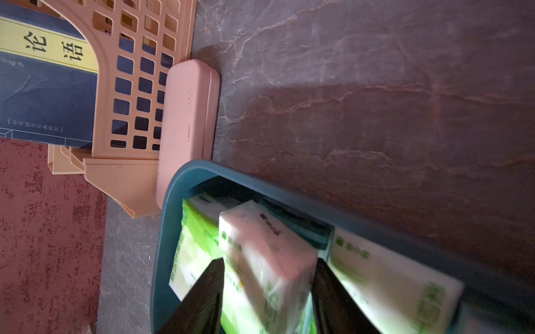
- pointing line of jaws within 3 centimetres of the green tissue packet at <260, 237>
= yes
